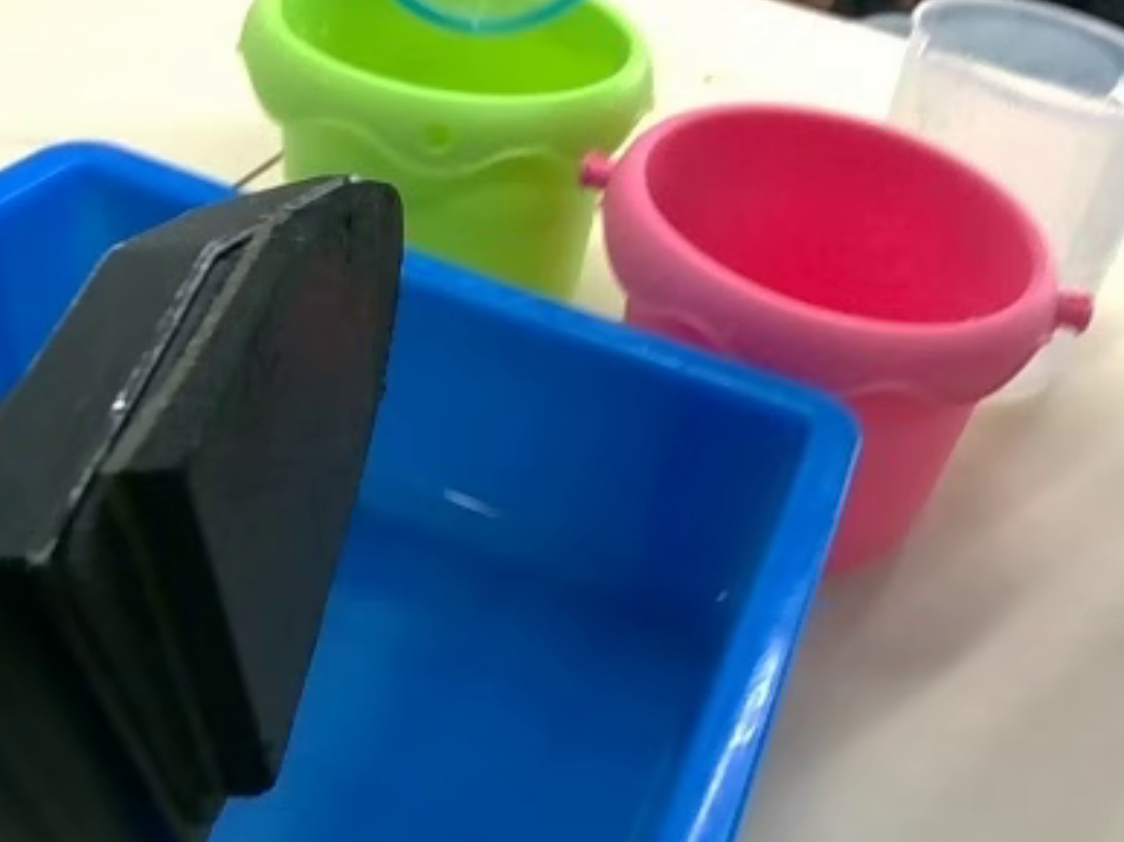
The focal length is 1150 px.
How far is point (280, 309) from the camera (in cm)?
7.0
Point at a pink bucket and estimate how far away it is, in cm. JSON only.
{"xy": [823, 248], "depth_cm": 32.7}
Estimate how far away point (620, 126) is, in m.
0.303
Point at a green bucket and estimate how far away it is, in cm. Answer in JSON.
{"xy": [480, 123], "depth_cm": 27.7}
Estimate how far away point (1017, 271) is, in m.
0.279
